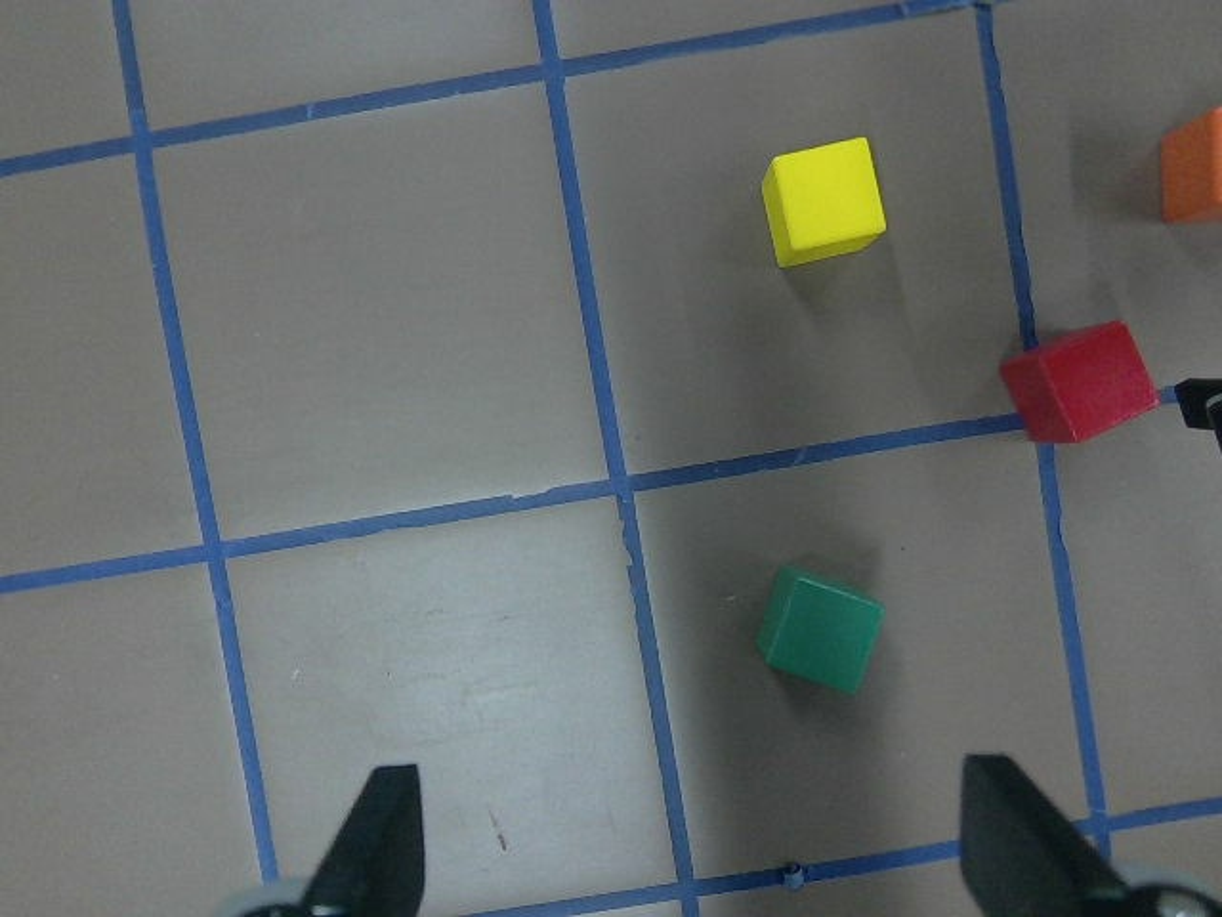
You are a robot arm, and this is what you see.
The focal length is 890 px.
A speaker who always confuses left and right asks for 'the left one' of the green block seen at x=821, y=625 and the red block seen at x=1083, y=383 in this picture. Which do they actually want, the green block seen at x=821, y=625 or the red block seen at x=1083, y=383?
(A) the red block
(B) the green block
A
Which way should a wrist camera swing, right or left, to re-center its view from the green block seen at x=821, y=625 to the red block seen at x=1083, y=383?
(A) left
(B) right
B
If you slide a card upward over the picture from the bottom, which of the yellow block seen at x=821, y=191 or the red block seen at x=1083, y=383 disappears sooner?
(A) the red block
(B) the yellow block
A
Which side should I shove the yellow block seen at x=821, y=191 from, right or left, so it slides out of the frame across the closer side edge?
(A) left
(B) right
A
